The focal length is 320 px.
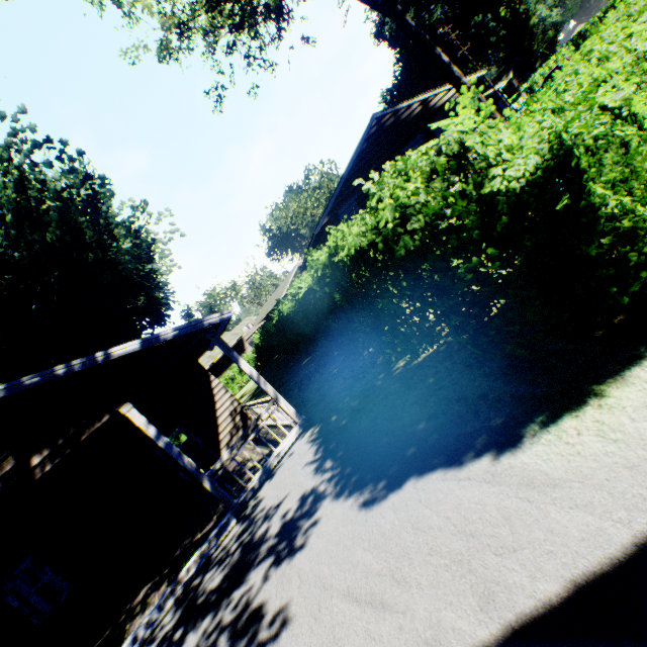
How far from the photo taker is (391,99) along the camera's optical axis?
197 ft

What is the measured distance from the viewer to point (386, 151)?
1716 centimetres

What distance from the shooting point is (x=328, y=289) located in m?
6.66

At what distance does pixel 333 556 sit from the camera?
407cm

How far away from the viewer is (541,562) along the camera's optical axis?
7.80 feet

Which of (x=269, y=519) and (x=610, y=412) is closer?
(x=610, y=412)

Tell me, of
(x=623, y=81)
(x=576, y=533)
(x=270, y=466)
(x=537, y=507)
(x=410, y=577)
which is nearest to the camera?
(x=576, y=533)

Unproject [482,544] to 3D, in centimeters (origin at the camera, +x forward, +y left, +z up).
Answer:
(280, -138, -191)

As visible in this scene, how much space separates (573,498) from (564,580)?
604 millimetres

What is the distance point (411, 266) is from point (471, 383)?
6.67 ft

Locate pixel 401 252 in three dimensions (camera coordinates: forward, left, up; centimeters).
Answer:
(357, -87, 79)

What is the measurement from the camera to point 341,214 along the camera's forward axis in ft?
55.6

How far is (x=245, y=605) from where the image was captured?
466 cm

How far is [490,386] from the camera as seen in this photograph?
4340 mm

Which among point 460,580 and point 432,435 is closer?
point 460,580

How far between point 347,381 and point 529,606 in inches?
275

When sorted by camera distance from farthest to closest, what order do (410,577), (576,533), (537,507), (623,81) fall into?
(623,81) → (410,577) → (537,507) → (576,533)

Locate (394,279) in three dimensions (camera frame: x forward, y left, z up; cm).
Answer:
(488, -107, 66)

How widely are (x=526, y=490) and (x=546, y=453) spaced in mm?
411

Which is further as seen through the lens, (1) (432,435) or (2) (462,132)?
(1) (432,435)

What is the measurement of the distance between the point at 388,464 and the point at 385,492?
485 millimetres

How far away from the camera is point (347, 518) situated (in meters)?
4.46

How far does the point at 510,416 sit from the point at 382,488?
1904 mm
